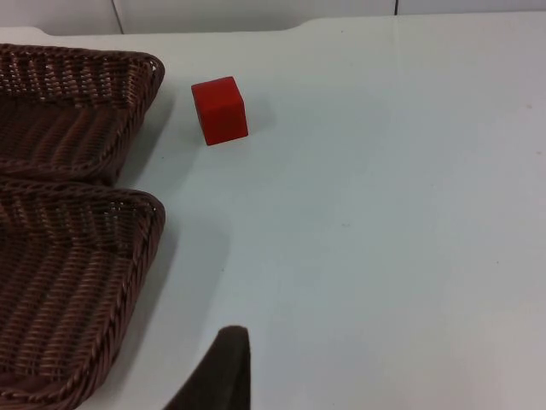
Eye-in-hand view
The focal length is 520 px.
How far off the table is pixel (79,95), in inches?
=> Its height is 1 inch.
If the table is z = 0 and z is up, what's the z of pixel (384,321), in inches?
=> It's 0 inches up.
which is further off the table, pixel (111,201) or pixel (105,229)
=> Pixel (111,201) is higher.
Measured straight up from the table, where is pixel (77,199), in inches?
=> It's 2 inches up.
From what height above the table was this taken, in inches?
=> The camera is at 15 inches.
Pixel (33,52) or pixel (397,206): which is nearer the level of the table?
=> Pixel (397,206) is lower.
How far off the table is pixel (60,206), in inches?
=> It's 2 inches up.
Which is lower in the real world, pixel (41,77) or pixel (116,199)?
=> It's pixel (41,77).
